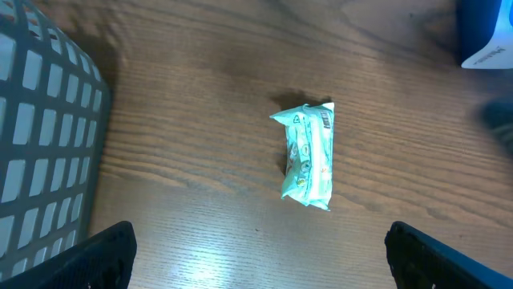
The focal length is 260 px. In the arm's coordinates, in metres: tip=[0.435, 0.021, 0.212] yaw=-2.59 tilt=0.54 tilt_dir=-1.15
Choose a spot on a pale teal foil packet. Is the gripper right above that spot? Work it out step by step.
Pale teal foil packet: pixel (307, 120)
Going straight down, the gripper lands at: (243, 188)
Offset right in the image ≈ 0.067 m
Offset up in the image ≈ 0.076 m
Image right, in the arm's axes = (cos(yaw), sin(yaw)) = (cos(-2.59), sin(-2.59)) = (-0.852, -0.524)
Image up, in the arm's axes = (-sin(yaw), cos(yaw)) = (0.524, -0.852)
Move = offset right · image right + offset up · image up = 0.067 · (-0.852, -0.524) + 0.076 · (0.524, -0.852) = (-0.017, -0.100) m
Goal = tip + move = (0.435, 0.021) + (-0.017, -0.100) = (0.418, -0.079) m
Length of the move = √((-0.017)² + (-0.100)²) = 0.101 m
Lined up (within 0.02 m)? 0.101 ≥ 0.02, so no
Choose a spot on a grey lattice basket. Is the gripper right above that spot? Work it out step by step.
Grey lattice basket: pixel (54, 91)
Going straight down, the gripper lands at: (243, 188)
Offset right in the image ≈ -0.142 m
Offset up in the image ≈ 0.079 m
Image right, in the arm's axes = (cos(yaw), sin(yaw)) = (cos(-2.59), sin(-2.59)) = (-0.852, -0.524)
Image up, in the arm's axes = (-sin(yaw), cos(yaw)) = (0.524, -0.852)
Move = offset right · image right + offset up · image up = -0.142 · (-0.852, -0.524) + 0.079 · (0.524, -0.852) = (0.162, 0.007) m
Goal = tip + move = (0.435, 0.021) + (0.162, 0.007) = (0.597, 0.028) m
Length of the move = √(0.162² + 0.007²) = 0.162 m
Lined up (within 0.02 m)? 0.162 ≥ 0.02, so no
